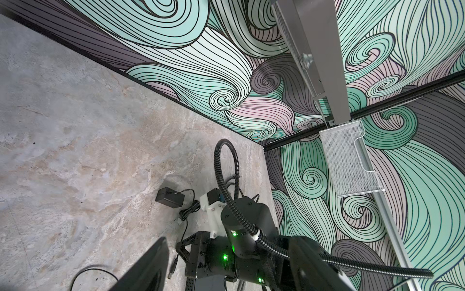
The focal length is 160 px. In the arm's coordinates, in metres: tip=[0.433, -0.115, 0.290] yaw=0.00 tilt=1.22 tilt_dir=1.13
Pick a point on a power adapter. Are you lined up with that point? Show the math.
Power adapter: pixel (168, 197)
Where the gripper would land if it went straight down: (87, 253)
Offset right in the image: about 0.104 m
Offset up in the image: about 0.098 m
Image right, in the arm's axes = (cos(yaw), sin(yaw)) = (cos(0.00), sin(0.00)) = (1.000, 0.000)
Image up, in the arm's axes = (-sin(yaw), cos(yaw)) = (0.000, 1.000)
Move = offset right * image right + offset up * image up = 0.104 * (1.000, 0.000) + 0.098 * (0.000, 1.000) = (0.104, 0.098) m
Target = tip + move = (0.433, -0.115) + (0.104, 0.098) = (0.537, -0.017) m
Distance to move = sqrt(0.104^2 + 0.098^2) = 0.143 m
Lined up (within 0.02 m)? 0.143 >= 0.02, so no
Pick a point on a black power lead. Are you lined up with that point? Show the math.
Black power lead: pixel (194, 207)
Where the gripper would land if it went straight down: (87, 253)
Offset right in the image: about 0.194 m
Offset up in the image: about 0.097 m
Image right, in the arm's axes = (cos(yaw), sin(yaw)) = (cos(0.00), sin(0.00)) = (1.000, 0.000)
Image up, in the arm's axes = (-sin(yaw), cos(yaw)) = (0.000, 1.000)
Move = offset right * image right + offset up * image up = 0.194 * (1.000, 0.000) + 0.097 * (0.000, 1.000) = (0.194, 0.097) m
Target = tip + move = (0.433, -0.115) + (0.194, 0.097) = (0.627, -0.018) m
Distance to move = sqrt(0.194^2 + 0.097^2) = 0.217 m
Lined up (within 0.02 m)? 0.217 >= 0.02, so no
